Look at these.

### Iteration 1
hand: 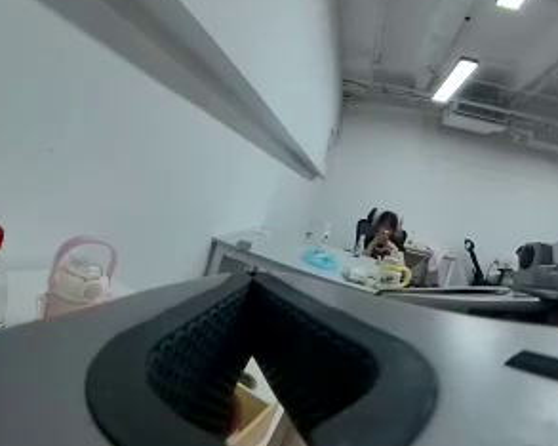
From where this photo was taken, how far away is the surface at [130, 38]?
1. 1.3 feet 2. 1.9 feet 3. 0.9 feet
2.


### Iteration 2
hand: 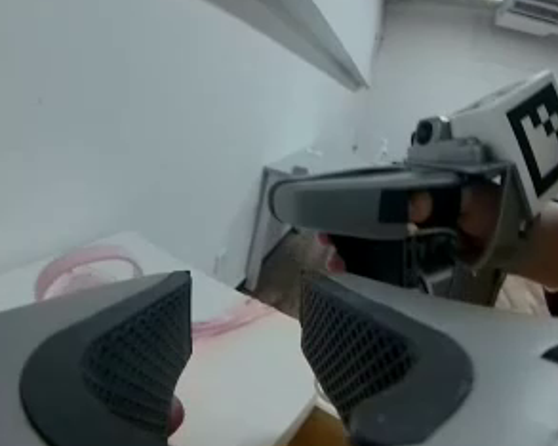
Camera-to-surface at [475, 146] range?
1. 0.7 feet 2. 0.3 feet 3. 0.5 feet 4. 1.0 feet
3.

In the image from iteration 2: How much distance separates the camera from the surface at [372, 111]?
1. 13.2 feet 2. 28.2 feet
1.

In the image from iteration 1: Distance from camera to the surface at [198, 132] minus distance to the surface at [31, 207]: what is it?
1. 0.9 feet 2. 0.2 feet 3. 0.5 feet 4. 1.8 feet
4.

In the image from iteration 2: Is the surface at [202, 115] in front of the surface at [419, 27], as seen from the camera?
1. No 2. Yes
2.

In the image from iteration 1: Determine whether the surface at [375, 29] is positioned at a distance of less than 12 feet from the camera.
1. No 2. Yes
2.

